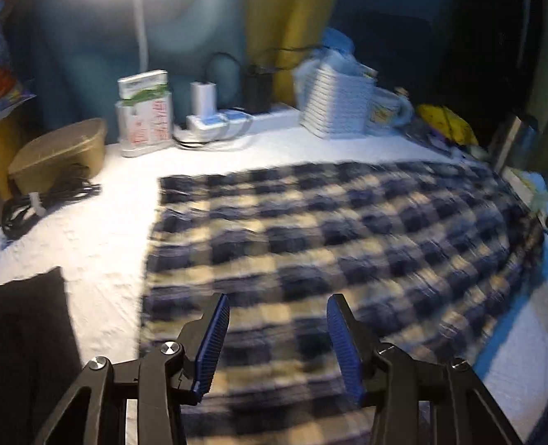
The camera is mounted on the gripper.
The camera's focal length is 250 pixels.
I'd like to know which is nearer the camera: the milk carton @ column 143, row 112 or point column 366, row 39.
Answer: The milk carton @ column 143, row 112.
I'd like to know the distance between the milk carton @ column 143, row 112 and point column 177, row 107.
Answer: ~0.091 m.
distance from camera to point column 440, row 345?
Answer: ~0.136 m.
